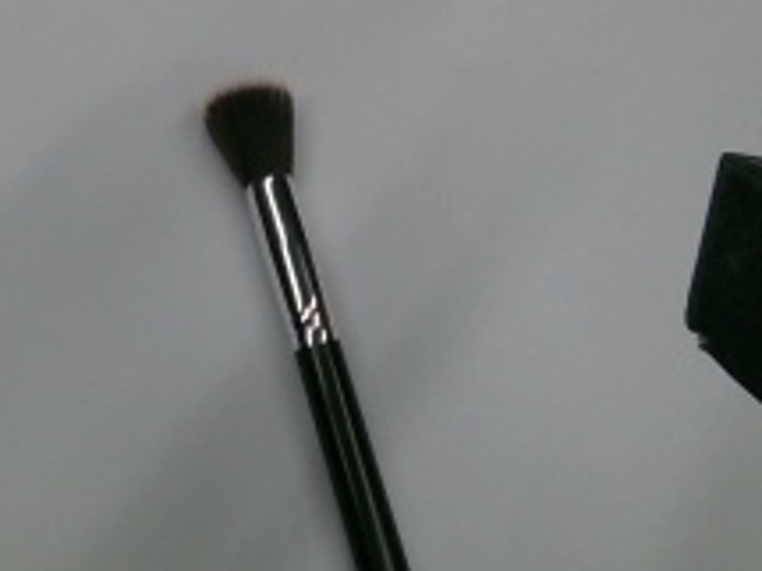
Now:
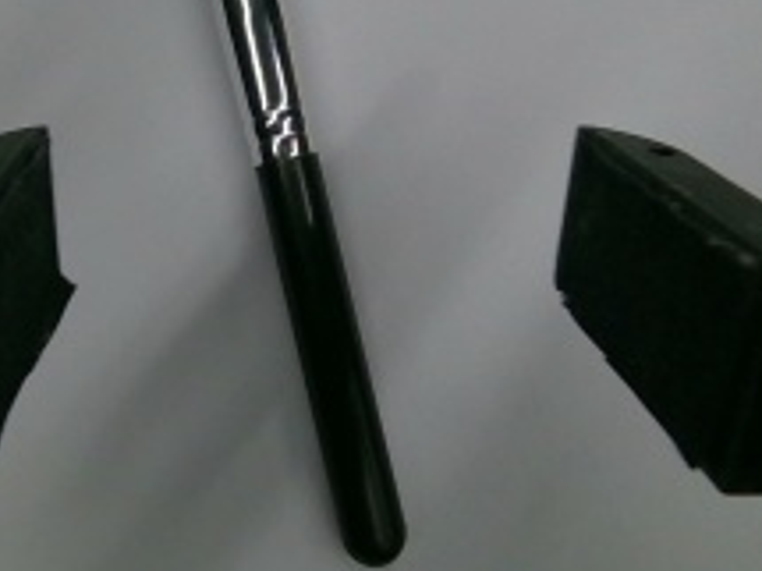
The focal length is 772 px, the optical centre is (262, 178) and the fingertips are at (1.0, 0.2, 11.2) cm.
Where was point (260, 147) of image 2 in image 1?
[298, 336]
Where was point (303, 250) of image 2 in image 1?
[334, 412]
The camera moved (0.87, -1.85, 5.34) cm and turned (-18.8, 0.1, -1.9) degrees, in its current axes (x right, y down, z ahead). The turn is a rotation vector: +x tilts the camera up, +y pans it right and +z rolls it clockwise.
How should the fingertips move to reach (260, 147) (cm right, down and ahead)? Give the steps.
Match in image 1: (298, 336)
Lens distortion: small
Corrected for the turn = (298, 336) rotated by (18.8, -0.1, 1.9) degrees = (295, 81)
Parallax in y = 81 - 147 = -66 px
Pixels from centre = 81 - 178 = -97 px
Depth = (focal length × move down - pixels from centre × move ahead) / parallax = (772 × (-1.85) - (-97) × 5.34) / (-66) = (-1428.2 - (-517.98)) / (-66) = -910.22 / (-66) = 13.8 cm
Right of the camera = (x - centre x) × depth / focal length = (260 - 262) × 13.8 / 772 = 0.0 cm
Down from the camera = (y - centre y) × depth / focal length = (147 - 178) × 13.8 / 772 = -0.6 cm
From the fingertips = (right, down, depth) - fingertips = (0.0, -0.6, 13.8) - (1.0, 0.2, 11.2) = (-1.0, -0.8, 2.6) cm
Is that point where the fingertips would close? no
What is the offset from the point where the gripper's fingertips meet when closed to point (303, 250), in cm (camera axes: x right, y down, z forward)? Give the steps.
Match in image 1: (334, 412)
Lens distortion: small
Corrected for the turn = (334, 412) rotated by (18.8, -0.1, 1.9) degrees = (326, 154)
Parallax in y = 154 - 250 = -96 px
Pixels from centre = 154 - 178 = -24 px
Depth = (focal length × move down - pixels from centre × move ahead) / parallax = (772 × (-1.85) - (-24) × 5.34) / (-96) = (-1428.2 - (-128.16)) / (-96) = -1300.04 / (-96) = 13.5 cm
Right of the camera = (x - centre x) × depth / focal length = (303 - 262) × 13.5 / 772 = 0.7 cm
Down from the camera = (y - centre y) × depth / focal length = (250 - 178) × 13.5 / 772 = 1.3 cm
From the fingertips = (right, down, depth) - fingertips = (0.7, 1.3, 13.5) - (1.0, 0.2, 11.2) = (-0.3, 1.1, 2.3) cm
Is that point where the fingertips would close? no
